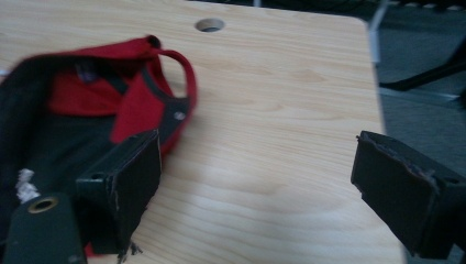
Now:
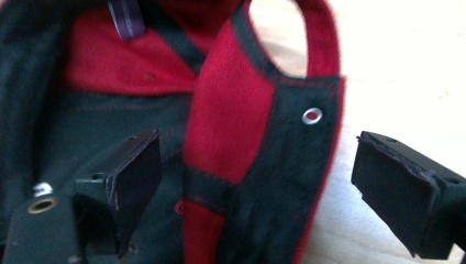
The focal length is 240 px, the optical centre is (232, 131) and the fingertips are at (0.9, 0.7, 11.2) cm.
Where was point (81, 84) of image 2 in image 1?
[57, 110]
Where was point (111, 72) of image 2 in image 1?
[76, 102]
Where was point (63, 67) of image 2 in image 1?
[46, 100]
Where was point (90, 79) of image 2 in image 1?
[62, 107]
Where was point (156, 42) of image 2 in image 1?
[105, 85]
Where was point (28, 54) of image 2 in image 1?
[26, 92]
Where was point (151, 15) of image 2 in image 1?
[102, 70]
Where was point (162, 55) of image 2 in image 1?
[108, 92]
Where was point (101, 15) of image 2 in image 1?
[70, 70]
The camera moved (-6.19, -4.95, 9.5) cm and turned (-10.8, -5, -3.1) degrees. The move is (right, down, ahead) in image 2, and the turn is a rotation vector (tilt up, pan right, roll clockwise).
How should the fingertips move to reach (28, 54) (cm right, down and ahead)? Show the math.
Same point in image 1: (26, 92)
Lens distortion: small, but the shift is too small to rely on once the turn is undone
Estimated depth ≈ 13.1 cm
Right of the camera ≈ -11.3 cm
Down from the camera ≈ -4.3 cm
Offset = (right, down, depth) - fingertips = (-11.3, -4.3, 13.1) - (0.9, 0.7, 11.2) = (-12.2, -5.0, 1.9) cm
Between the fingers? no
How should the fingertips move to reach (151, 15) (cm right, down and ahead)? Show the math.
Same point in image 1: (102, 70)
Lens distortion: small, but the shift is too small to rely on once the turn is undone
Estimated depth ≈ 15.6 cm
Right of the camera = (x - centre x) · depth / focal length = (151 - 232) · 15.6 / 240 = -5.3 cm
Down from the camera = (y - centre y) · depth / focal length = (15 - 131) · 15.6 / 240 = -7.5 cm
Offset = (right, down, depth) - fingertips = (-5.3, -7.5, 15.6) - (0.9, 0.7, 11.2) = (-6.2, -8.2, 4.4) cm
Between the fingers? no
